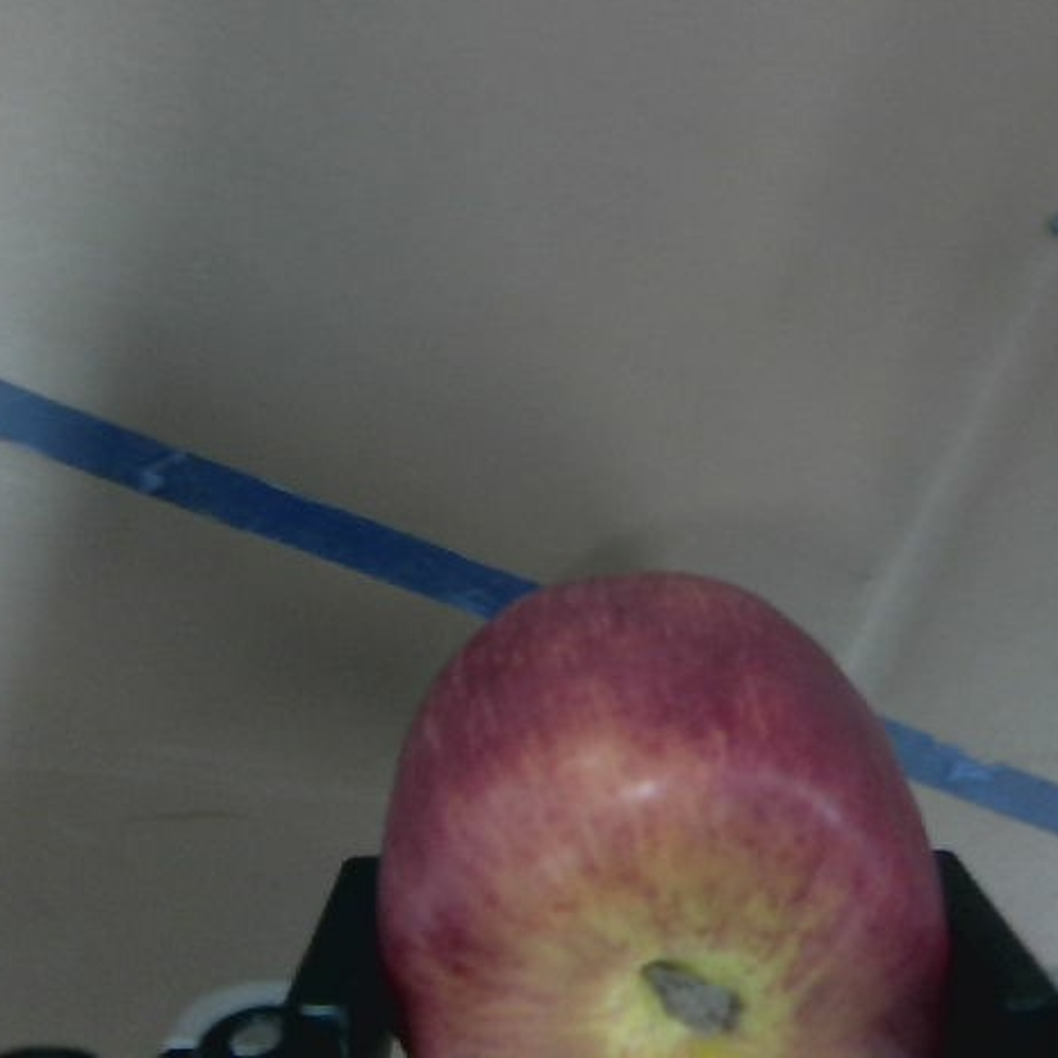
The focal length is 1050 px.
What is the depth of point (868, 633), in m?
0.202
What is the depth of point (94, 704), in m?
0.197
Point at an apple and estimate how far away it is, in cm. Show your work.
Pixel: (656, 852)
Edge pixels: (390, 815), (918, 815)
Size in the image = 918 - 390 = 528 px
Actual size ~ 6.7 cm
Depth = focal length * actual size / size in the image = 1050 * 6.7 / 528 = 13.3 cm
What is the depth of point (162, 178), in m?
0.178
